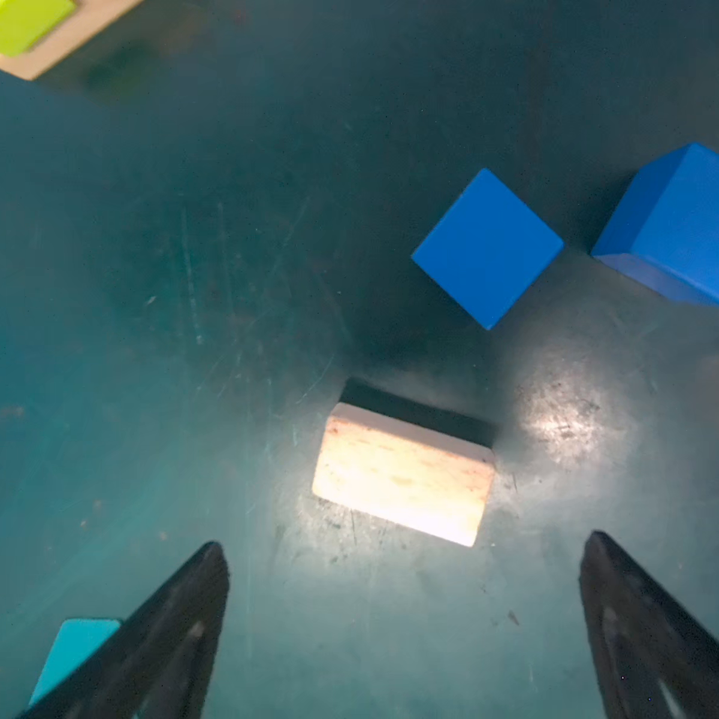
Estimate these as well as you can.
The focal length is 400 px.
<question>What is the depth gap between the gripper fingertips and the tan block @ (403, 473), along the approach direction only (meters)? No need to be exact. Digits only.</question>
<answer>0.04</answer>
